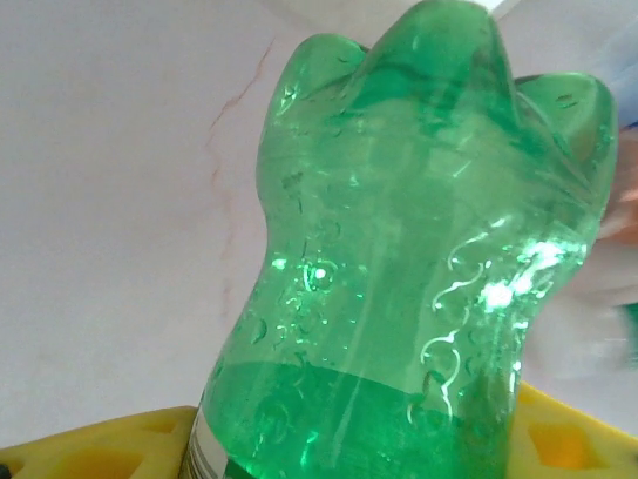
> Compare the depth of the spot at pixel (136, 60) and the green plastic bottle near (405, 251); which is closer to the camera?
[A] the green plastic bottle near (405, 251)
[B] the spot at pixel (136, 60)
[A] the green plastic bottle near (405, 251)
> Seen from the camera, which is farther off, the spot at pixel (243, 170) or the spot at pixel (560, 454)?
[A] the spot at pixel (560, 454)
[B] the spot at pixel (243, 170)
[B] the spot at pixel (243, 170)
> How far from the camera would you say the spot at pixel (165, 155) is?
[A] 3in
[B] 6in
[C] 9in
[D] 4in
[C] 9in
> How far away from the viewer does the spot at pixel (46, 270) sit?
[A] 4in
[B] 8in
[C] 16in
[B] 8in
